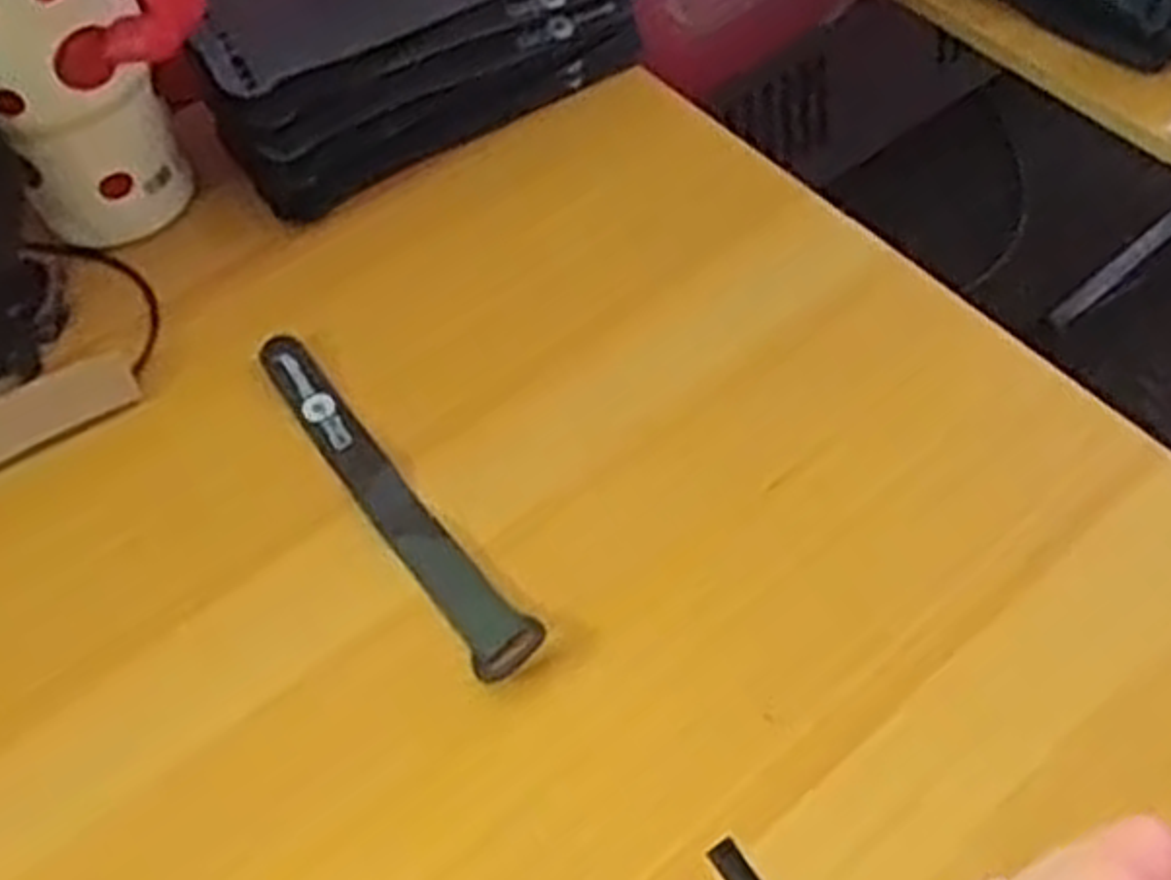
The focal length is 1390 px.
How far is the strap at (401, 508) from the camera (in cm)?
54.2
